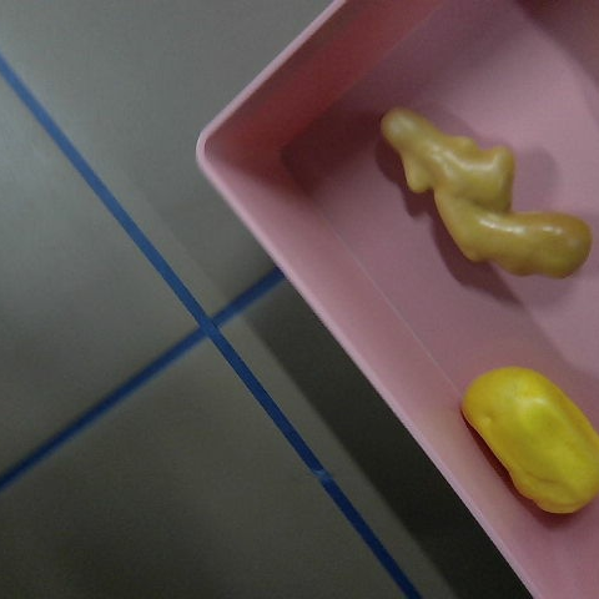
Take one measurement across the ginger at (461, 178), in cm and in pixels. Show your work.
Actual span ~ 13.7 cm
Opposite edges: (390, 111), (564, 276)
Span in pixels = sqrt((564 - 390)**2 + (276 - 111)**2) = 240 px
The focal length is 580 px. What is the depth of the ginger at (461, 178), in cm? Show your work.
Distance from the camera = focal length * actual span / span in pixels = 580 * 13.7 / 240 = 33.1 cm
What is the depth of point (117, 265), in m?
0.421
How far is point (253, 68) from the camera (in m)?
0.366
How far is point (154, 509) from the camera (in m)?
0.463
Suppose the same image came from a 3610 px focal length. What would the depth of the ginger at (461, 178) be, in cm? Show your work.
Distance from the camera = focal length * actual span / span in pixels = 3610 * 13.7 / 240 = 206.1 cm
